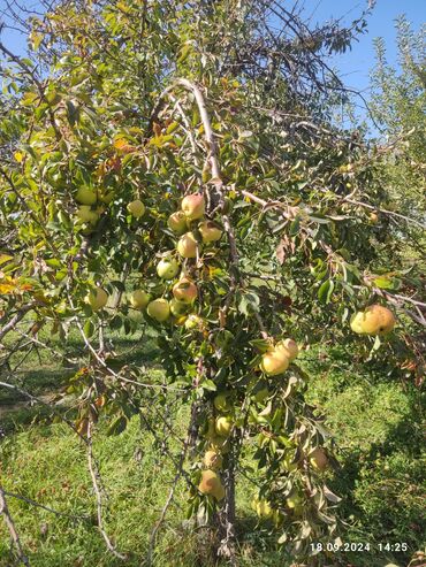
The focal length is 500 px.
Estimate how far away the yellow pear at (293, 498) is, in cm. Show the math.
Edges: (295, 489), (295, 509)
Physical size ~ 5.5 cm
Size in pixels = 509 - 489 = 20 px
Distance from the camera = focal length * physical size / size in pixels = 500 * 5.5 / 20 = 137.5 cm
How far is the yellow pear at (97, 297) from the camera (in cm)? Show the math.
Edges: (104, 290), (89, 306)
Physical size ~ 6.4 cm
Size in pixels = sqrt((104 - 89)**2 + (306 - 290)**2) = 22 px
Distance from the camera = focal length * physical size / size in pixels = 500 * 6.4 / 22 = 145.5 cm
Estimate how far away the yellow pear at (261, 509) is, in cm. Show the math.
Edges: (252, 508), (272, 508)
Physical size ~ 6.5 cm
Size in pixels = 272 - 252 = 20 px
Distance from the camera = focal length * physical size / size in pixels = 500 * 6.5 / 20 = 162.5 cm
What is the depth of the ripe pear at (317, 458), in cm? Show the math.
Edges: (320, 446), (320, 471)
Physical size ~ 6.7 cm
Size in pixels = 471 - 446 = 25 px
Distance from the camera = focal length * physical size / size in pixels = 500 * 6.7 / 25 = 134.0 cm
